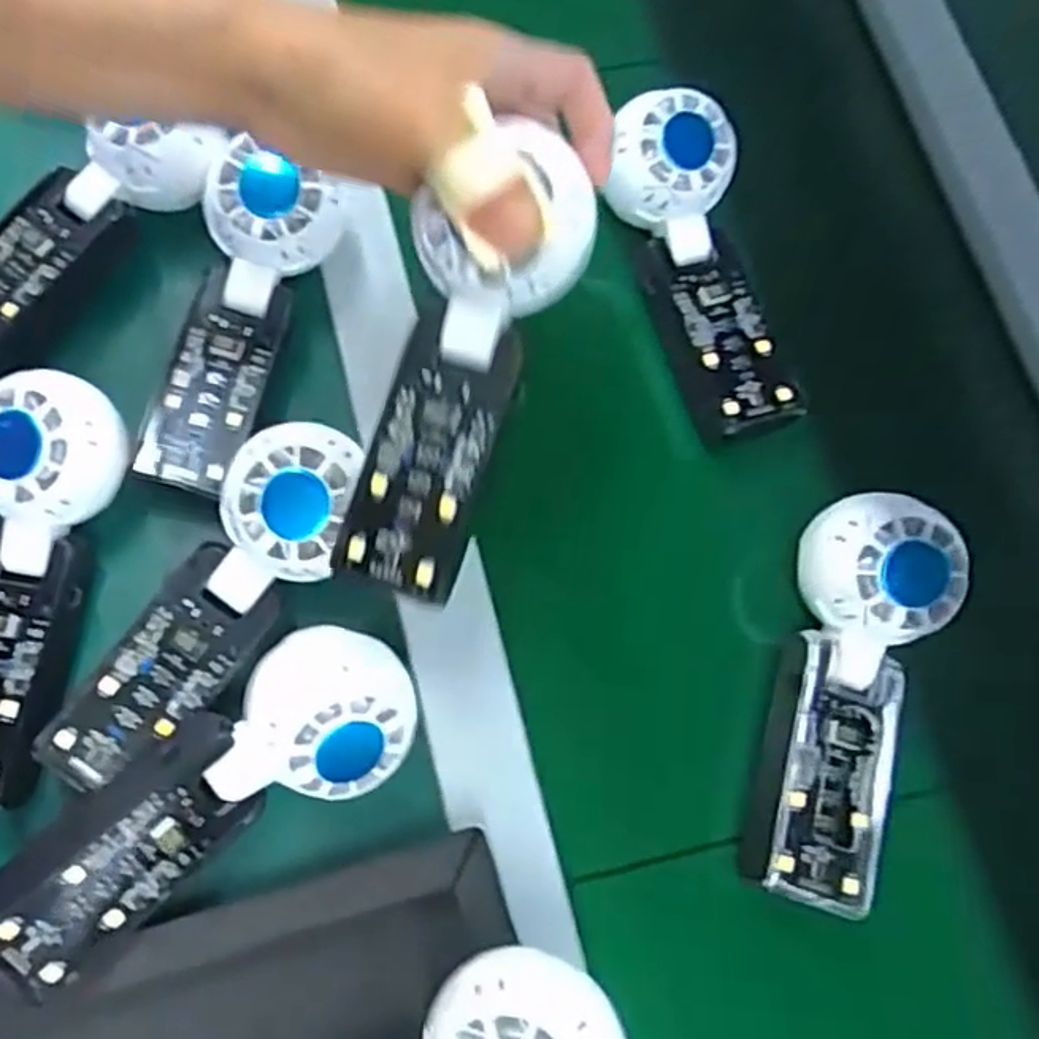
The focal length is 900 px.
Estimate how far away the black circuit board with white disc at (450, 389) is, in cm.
32.0
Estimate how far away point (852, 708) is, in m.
0.34
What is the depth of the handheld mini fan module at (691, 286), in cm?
42.6
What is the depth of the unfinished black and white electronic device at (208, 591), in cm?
34.8
